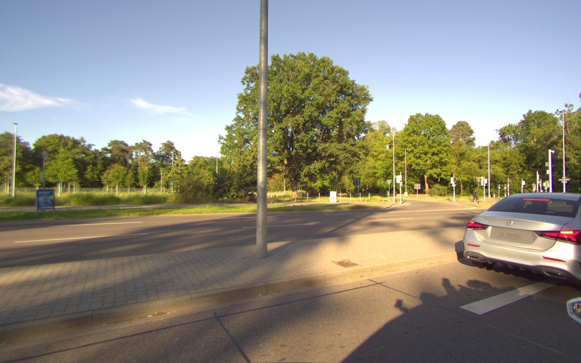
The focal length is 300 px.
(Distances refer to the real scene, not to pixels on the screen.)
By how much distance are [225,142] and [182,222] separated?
1230 inches

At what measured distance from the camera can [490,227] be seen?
4.70 m

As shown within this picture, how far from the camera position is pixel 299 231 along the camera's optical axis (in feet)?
29.8

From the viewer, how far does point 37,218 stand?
1208 cm

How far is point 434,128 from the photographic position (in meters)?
74.2

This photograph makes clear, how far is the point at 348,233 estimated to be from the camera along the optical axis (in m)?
8.81

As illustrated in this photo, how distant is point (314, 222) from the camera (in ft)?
37.7

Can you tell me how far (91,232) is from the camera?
8516 mm

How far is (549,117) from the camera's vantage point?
216ft

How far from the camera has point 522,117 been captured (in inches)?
3046

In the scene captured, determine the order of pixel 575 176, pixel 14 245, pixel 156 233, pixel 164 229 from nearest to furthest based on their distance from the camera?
pixel 14 245 → pixel 156 233 → pixel 164 229 → pixel 575 176

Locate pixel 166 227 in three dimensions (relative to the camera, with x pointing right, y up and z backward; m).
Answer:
(-4.15, -1.38, -9.80)

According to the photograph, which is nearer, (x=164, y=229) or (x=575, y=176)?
(x=164, y=229)

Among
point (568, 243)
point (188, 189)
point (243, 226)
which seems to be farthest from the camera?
point (188, 189)

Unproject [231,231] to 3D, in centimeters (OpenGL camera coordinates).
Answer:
(-184, -138, -889)

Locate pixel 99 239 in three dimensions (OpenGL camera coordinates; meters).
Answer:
(-4.92, -1.35, -7.58)

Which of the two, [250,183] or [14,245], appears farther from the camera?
[250,183]

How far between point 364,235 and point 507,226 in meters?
3.69

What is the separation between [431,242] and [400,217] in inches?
280

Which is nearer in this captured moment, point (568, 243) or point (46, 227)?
point (568, 243)

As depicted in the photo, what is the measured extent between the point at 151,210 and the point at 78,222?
456 cm

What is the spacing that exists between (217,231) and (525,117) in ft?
304

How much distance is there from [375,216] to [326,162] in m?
35.5
